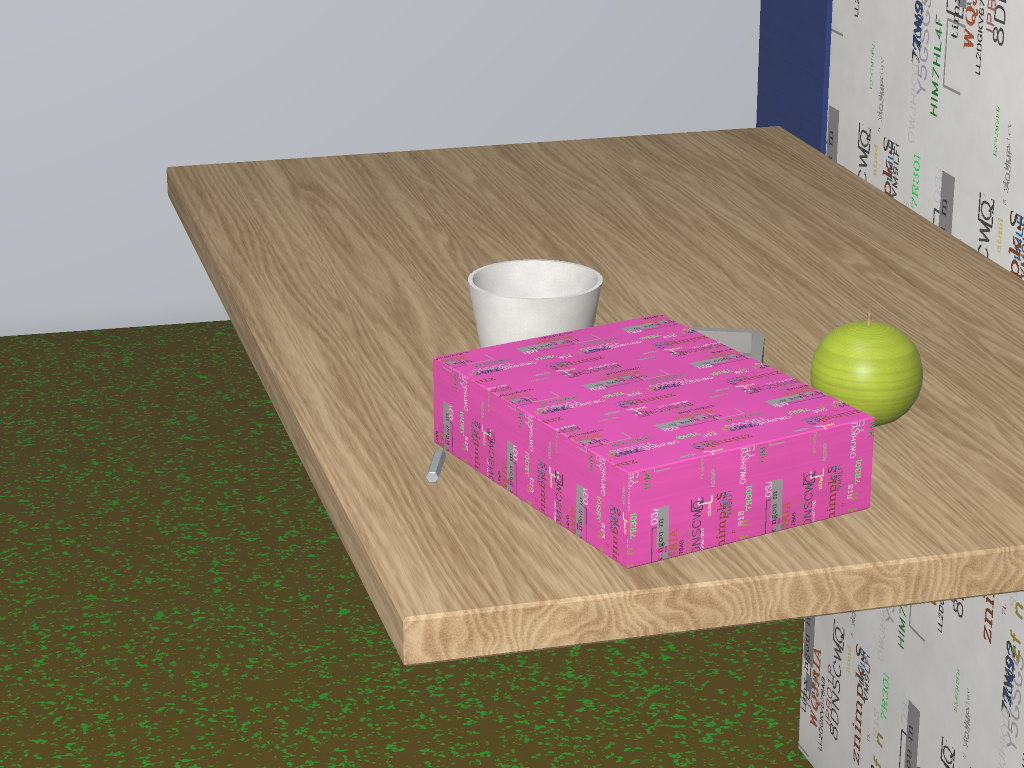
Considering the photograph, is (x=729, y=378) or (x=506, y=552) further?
(x=729, y=378)

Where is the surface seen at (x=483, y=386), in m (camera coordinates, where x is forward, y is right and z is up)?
(1.461, -0.018, -0.002)

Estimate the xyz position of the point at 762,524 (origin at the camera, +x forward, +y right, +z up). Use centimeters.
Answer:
(138.9, 14.7, -8.3)

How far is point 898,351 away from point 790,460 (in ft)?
0.590

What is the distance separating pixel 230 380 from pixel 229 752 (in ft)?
3.996

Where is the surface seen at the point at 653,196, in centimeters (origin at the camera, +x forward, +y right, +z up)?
(210.0, 12.6, 16.7)

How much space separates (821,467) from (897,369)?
152 millimetres

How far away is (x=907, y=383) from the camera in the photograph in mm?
1529

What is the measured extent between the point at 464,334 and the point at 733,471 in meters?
0.418

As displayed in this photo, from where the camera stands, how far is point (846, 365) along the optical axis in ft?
5.007

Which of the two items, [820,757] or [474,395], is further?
[820,757]

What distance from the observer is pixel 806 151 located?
225.1 cm

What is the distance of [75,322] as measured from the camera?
396.9cm

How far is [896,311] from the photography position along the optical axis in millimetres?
1791

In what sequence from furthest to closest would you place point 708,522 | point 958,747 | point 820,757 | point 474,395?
1. point 820,757
2. point 958,747
3. point 474,395
4. point 708,522

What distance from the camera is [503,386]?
1460 mm

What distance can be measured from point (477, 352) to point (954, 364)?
1.218ft

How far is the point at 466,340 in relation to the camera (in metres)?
1.727

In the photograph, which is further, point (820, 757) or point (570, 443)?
point (820, 757)

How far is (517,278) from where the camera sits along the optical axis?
5.386 feet

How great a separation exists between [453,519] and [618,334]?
0.208m

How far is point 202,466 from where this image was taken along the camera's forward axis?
339.9 cm

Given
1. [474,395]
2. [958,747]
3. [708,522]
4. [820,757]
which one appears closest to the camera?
[708,522]
